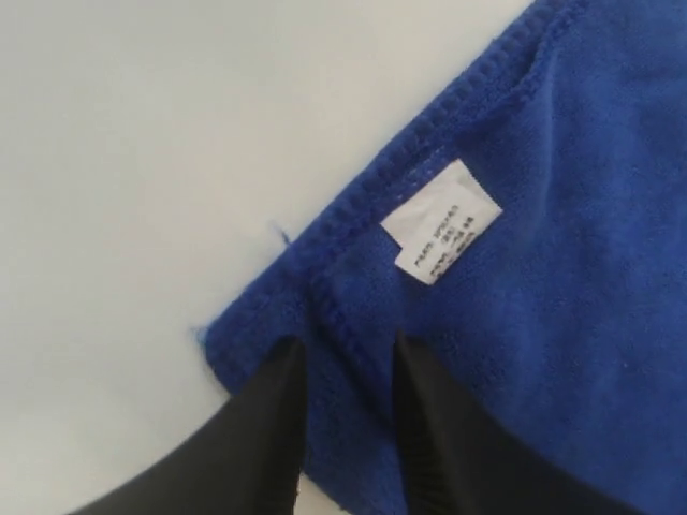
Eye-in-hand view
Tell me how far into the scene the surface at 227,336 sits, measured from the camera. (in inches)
4.5
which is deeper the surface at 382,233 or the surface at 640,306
surface at 640,306
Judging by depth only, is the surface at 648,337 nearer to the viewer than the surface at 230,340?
nope
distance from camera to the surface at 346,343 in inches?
4.8
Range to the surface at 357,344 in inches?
4.8
